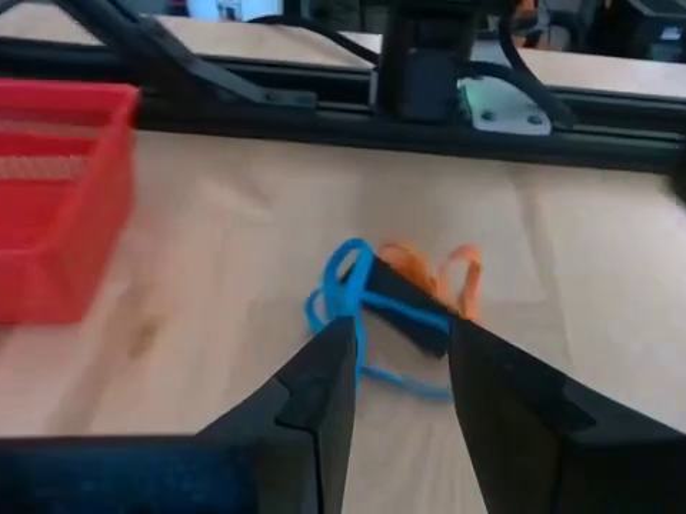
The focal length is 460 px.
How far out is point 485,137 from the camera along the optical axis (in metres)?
0.29

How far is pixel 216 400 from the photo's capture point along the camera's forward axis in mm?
180

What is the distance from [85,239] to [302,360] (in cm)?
14.4

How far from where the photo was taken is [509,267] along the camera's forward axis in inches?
9.32

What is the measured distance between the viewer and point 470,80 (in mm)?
308

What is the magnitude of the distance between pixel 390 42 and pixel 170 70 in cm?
13.0

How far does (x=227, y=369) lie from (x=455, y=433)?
3.66 inches

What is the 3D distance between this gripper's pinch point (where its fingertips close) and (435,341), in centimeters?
8.6

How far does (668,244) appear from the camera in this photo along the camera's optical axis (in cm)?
25.6

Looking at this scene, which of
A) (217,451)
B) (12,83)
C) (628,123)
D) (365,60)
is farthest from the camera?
(365,60)

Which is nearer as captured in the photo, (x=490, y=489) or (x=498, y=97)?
(x=490, y=489)

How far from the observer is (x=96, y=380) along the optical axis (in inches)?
7.21

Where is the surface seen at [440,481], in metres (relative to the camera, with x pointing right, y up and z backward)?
(0.035, -0.080, -0.163)

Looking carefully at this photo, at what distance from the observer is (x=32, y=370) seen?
0.605ft

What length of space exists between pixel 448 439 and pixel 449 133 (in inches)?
7.53

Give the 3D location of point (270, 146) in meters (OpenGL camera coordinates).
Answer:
(-0.046, 0.071, -0.300)

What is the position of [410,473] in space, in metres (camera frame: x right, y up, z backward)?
(0.024, -0.077, -0.164)

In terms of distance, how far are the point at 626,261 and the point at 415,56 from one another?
0.16 metres

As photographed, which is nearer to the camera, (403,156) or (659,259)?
(659,259)

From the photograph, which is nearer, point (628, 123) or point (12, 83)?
point (12, 83)

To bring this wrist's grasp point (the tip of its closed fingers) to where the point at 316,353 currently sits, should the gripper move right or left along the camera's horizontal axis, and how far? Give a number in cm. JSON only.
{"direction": "left", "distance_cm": 1.9}

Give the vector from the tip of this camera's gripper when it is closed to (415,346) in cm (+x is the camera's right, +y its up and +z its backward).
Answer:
(1.7, -2.0, -9.2)

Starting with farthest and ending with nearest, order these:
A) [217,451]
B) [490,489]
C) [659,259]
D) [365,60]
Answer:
[365,60] → [659,259] → [490,489] → [217,451]

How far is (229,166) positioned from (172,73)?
0.06 meters

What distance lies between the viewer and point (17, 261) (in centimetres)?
15.7

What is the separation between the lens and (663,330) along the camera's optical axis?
0.21 metres

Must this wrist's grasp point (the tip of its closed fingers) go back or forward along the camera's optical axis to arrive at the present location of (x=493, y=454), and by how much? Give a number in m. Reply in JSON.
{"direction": "back", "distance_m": 0.030}
